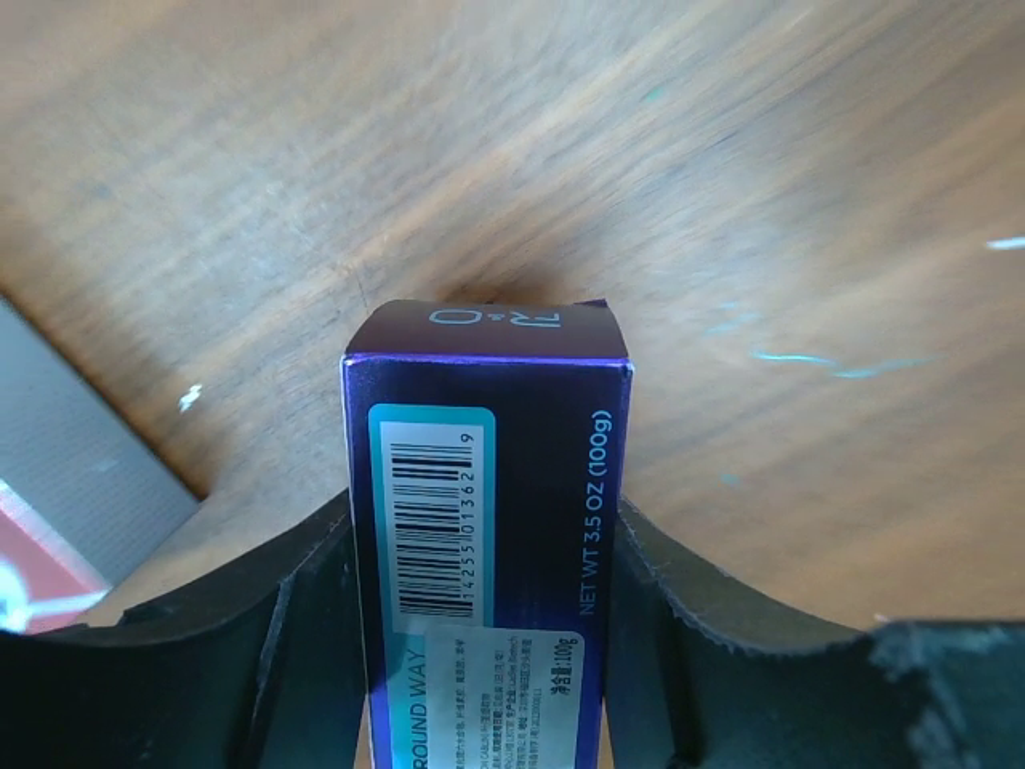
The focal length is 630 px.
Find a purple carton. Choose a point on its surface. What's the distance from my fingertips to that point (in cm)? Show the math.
Where the fingertips would meet: pixel (488, 493), depth ≈ 14.8 cm
Purple carton: pixel (486, 409), depth ≈ 9.9 cm
Ahead = object depth − fingertip depth = 9.9 − 14.8 = -4.9 cm
Right of the fingertips ≈ 0.2 cm
Down from the fingertips ≈ -2.1 cm
Total distance = √(ahead² + right² + down²) = √((-4.9)² + 0.2² + (-2.1)²) = 5.3 cm
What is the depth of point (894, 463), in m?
0.171
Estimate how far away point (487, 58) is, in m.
0.142
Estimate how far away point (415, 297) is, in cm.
15.7
